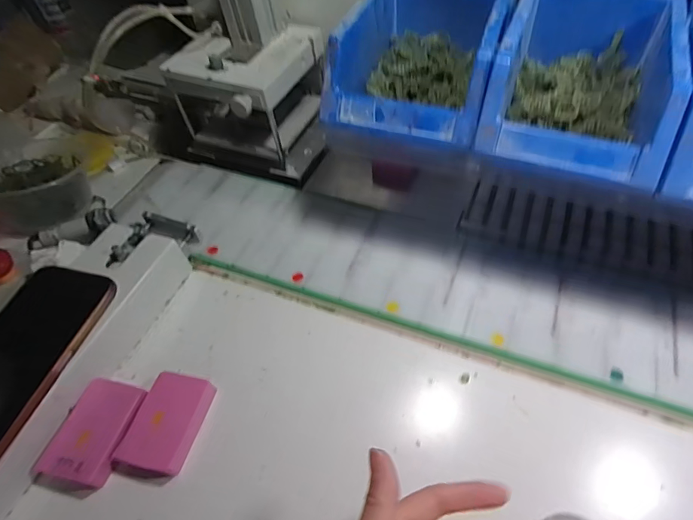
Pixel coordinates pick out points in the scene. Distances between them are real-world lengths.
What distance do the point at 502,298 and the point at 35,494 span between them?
39.2 cm

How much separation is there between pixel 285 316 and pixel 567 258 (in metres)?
0.289

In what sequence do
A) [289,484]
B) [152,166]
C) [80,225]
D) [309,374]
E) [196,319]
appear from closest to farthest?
[289,484]
[309,374]
[196,319]
[80,225]
[152,166]

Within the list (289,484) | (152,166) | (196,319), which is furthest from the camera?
(152,166)

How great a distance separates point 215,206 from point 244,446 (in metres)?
0.255

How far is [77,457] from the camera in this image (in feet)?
1.074

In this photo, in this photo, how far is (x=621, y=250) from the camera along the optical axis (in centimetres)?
41.4

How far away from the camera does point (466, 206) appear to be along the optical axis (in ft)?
1.522

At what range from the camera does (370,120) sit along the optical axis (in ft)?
1.099

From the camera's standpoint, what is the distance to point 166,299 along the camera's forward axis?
42.3cm

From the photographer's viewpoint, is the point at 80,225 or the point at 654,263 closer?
the point at 654,263

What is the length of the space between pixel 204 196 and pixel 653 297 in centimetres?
46.4

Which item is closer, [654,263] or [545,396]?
[545,396]

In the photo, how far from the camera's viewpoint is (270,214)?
0.471 metres

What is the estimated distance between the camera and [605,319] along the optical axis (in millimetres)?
355

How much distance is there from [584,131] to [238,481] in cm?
37.5

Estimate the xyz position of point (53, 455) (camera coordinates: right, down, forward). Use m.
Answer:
(-0.208, 0.140, 0.331)

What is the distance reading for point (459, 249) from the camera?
0.419m

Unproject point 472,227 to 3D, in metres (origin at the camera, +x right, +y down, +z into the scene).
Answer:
(0.134, -0.034, 0.447)

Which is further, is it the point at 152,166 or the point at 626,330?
the point at 152,166

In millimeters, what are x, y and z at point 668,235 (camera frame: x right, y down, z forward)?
(325, -25, 409)

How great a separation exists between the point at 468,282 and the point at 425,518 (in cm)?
20.9

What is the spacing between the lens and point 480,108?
30.1 cm
